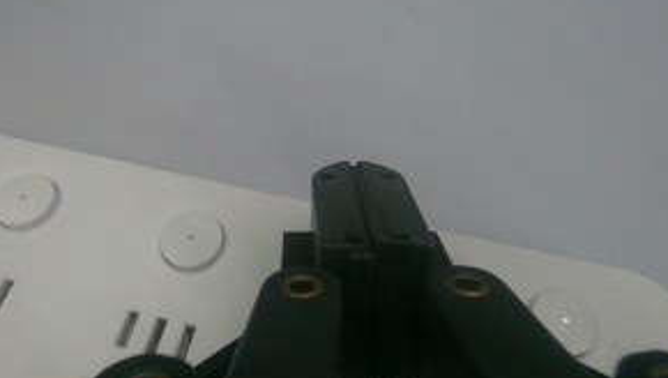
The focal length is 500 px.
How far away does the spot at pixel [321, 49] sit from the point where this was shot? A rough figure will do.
The camera is separated from the spot at pixel [321, 49] by 19 cm.
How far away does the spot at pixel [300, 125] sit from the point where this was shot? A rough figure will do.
The camera is separated from the spot at pixel [300, 125] by 17 cm.
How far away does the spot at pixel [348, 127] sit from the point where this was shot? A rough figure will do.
The camera is separated from the spot at pixel [348, 127] by 17 cm.
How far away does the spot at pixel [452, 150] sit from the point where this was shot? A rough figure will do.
The camera is separated from the spot at pixel [452, 150] by 17 cm.
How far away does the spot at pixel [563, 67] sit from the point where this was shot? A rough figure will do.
The camera is separated from the spot at pixel [563, 67] by 20 cm.
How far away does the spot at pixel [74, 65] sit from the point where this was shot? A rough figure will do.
The camera is separated from the spot at pixel [74, 65] by 18 cm.
